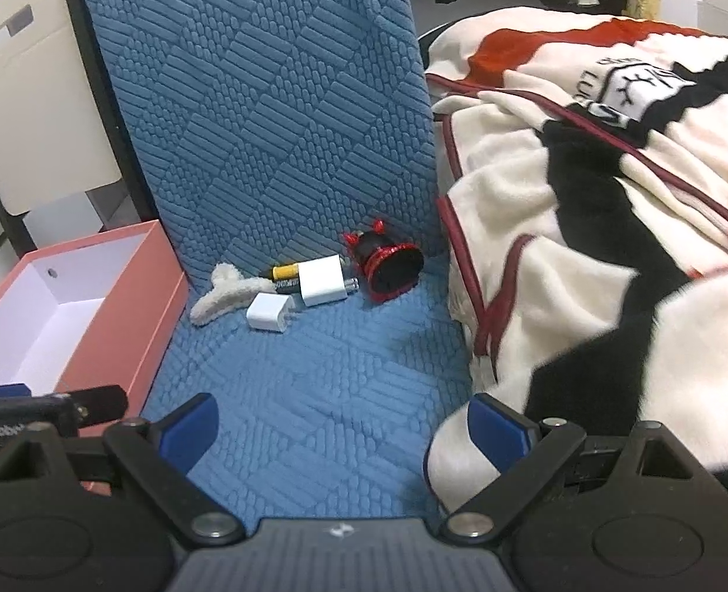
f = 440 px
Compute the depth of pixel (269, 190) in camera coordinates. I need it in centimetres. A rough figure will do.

51 centimetres

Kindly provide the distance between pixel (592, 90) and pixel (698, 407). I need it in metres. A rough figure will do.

0.34 metres

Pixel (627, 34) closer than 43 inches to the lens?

Yep

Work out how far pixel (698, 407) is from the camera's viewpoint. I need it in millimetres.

154 millimetres

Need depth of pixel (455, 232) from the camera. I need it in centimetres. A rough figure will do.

33 centimetres

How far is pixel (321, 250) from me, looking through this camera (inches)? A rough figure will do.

22 inches

